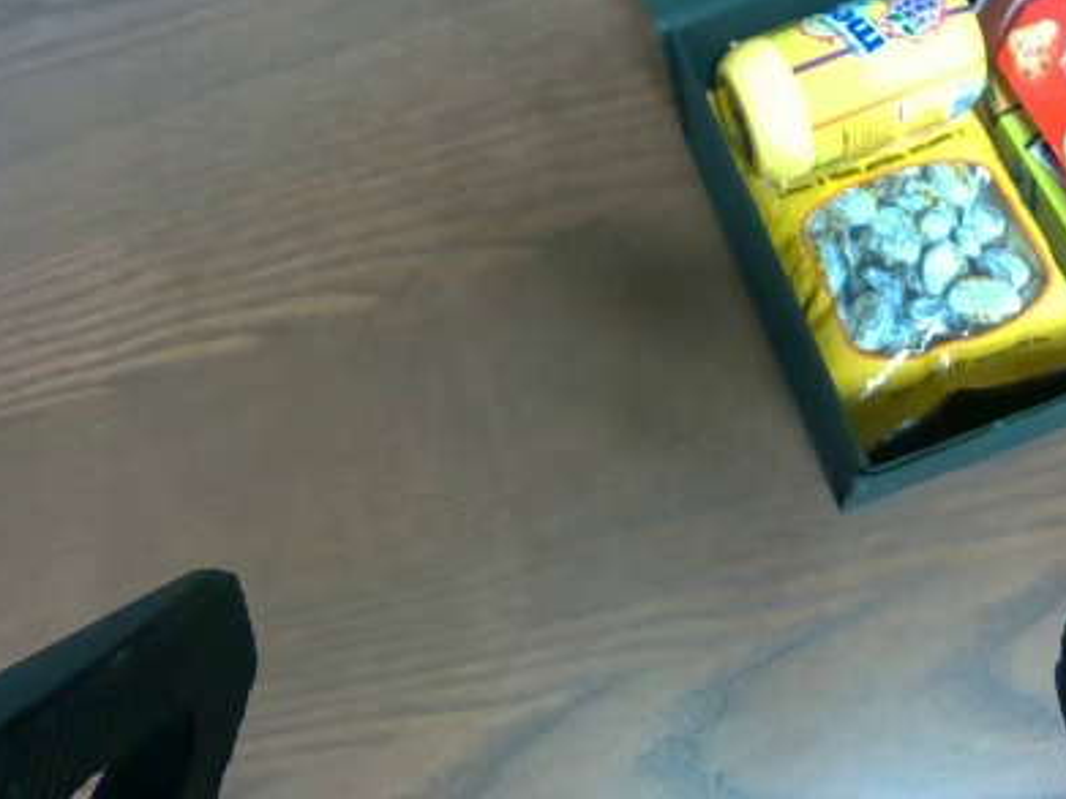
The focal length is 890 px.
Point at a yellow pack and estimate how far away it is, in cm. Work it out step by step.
Location: (947, 312)
Opposite edges: (884, 153), (985, 385)
Size in pixels = √((985 - 884)² + (385 - 153)²) = 253 px
Actual size ≈ 9.9 cm
Depth = focal length · actual size / size in pixels = 890 · 9.9 / 253 = 34.8 cm
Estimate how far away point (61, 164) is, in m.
0.46
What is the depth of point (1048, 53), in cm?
31.4
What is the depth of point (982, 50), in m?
0.33
